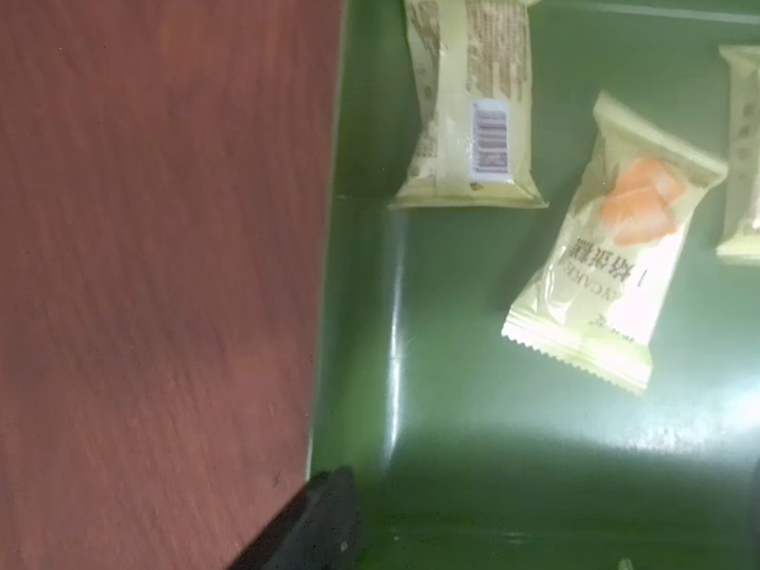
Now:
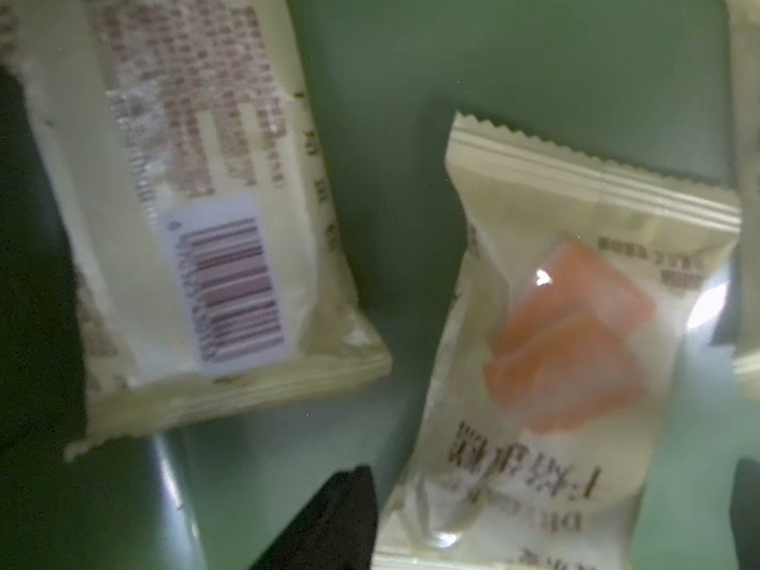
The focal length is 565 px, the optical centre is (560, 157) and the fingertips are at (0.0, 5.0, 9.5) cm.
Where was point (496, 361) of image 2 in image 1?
[606, 201]
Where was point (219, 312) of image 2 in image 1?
[483, 150]
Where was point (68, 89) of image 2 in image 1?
[453, 36]
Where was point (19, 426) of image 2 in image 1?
[369, 190]
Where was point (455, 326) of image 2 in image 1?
[580, 193]
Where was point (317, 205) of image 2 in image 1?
[531, 116]
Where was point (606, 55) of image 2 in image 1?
[671, 81]
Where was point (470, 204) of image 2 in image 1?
[603, 127]
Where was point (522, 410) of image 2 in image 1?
[613, 230]
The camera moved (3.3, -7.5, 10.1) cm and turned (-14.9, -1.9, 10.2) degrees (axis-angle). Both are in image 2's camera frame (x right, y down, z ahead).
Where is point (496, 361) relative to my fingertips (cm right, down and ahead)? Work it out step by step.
In image 1: (606, 201)
Lens distortion: small
With the camera's turn undone = (606, 201) rotated by (14.9, 1.9, -10.2) degrees = (620, 43)
Parallax in y = 43 - 361 = -318 px
Pixels from centre = 43 - 157 = -114 px
Depth = (focal length × move down - pixels from centre × move ahead) / parallax = (565 × (-7.5) - (-114) × 10.1) / (-318) = (-4237.5 - (-1151.4)) / (-318) = -3086.1 / (-318) = 9.7 cm
Right of the camera ≈ -1.1 cm
Down from the camera ≈ 3.3 cm
From the fingertips = (right, down, depth) - fingertips = (-1.1, 3.3, 9.7) - (0.0, 5.0, 9.5) = (-1.1, -1.7, 0.2) cm
Between the fingers? maybe
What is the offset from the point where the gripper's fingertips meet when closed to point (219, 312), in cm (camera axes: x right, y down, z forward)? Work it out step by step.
In image 1: (483, 150)
Lens distortion: small
With the camera's turn undone = (483, 150) rotated by (14.9, 1.9, -10.2) degrees = (486, 13)
Parallax in y = 13 - 312 = -299 px
Pixels from centre = 13 - 157 = -144 px
Depth = (focal length × move down - pixels from centre × move ahead) / parallax = (565 × (-7.5) - (-144) × 10.1) / (-299) = (-4237.5 - (-1454.4)) / (-299) = -2783.1 / (-299) = 9.3 cm
Right of the camera ≈ -5.6 cm
Down from the camera ≈ 2.4 cm
From the fingertips = (right, down, depth) - fingertips = (-5.6, 2.4, 9.3) - (0.0, 5.0, 9.5) = (-5.6, -2.6, -0.2) cm
Between the fingers? no
